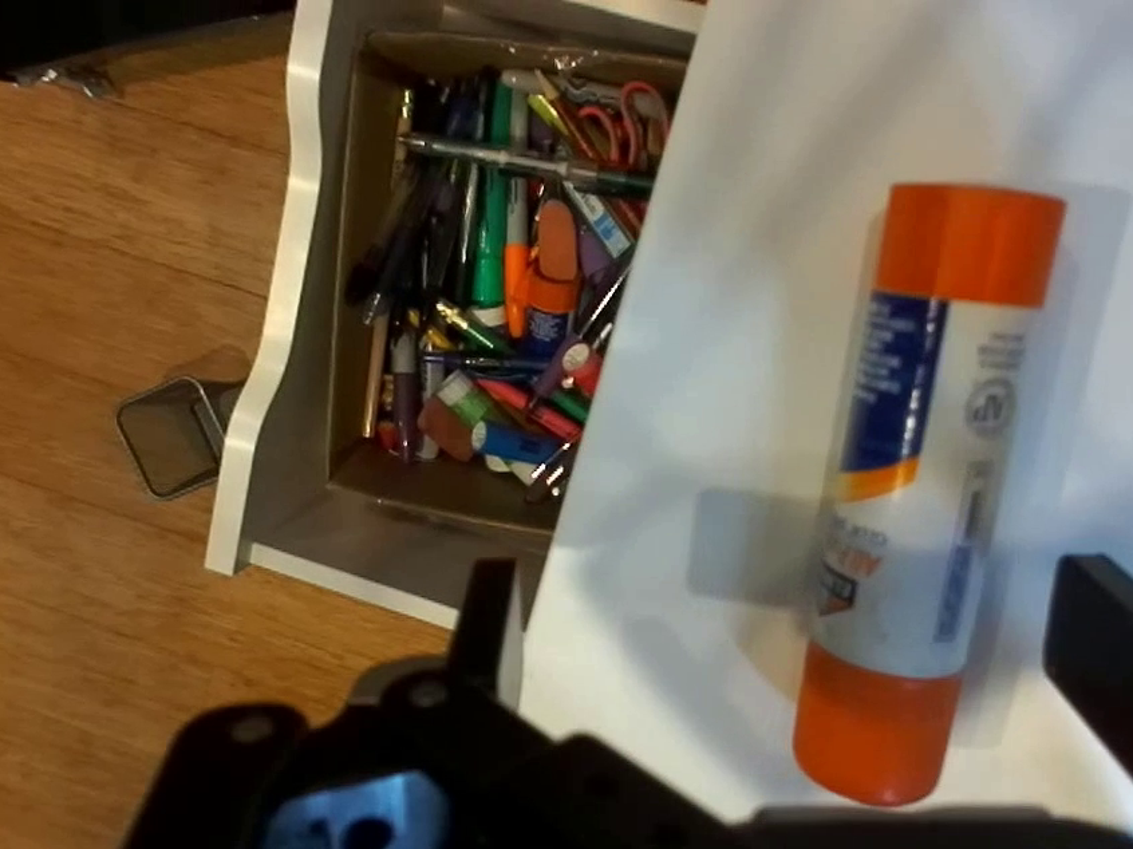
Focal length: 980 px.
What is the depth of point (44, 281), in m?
1.042
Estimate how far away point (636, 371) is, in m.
0.199
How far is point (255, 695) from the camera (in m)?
1.117
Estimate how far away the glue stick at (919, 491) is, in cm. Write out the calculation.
Actual span ≈ 2.7 cm
Opposite edges: (838, 474), (994, 507)
Span in pixels = √((994 − 838)² + (507 − 474)²) = 159 px
Distance = focal length × actual span ÷ span in pixels = 980 × 2.7 ÷ 159 = 16.6 cm
